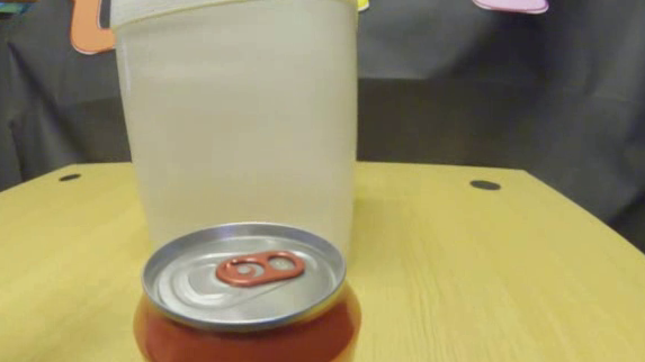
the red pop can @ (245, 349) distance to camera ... 7.3 cm
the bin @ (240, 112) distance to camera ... 26.2 cm
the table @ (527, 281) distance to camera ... 28.2 cm
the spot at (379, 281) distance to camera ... 30.0 cm
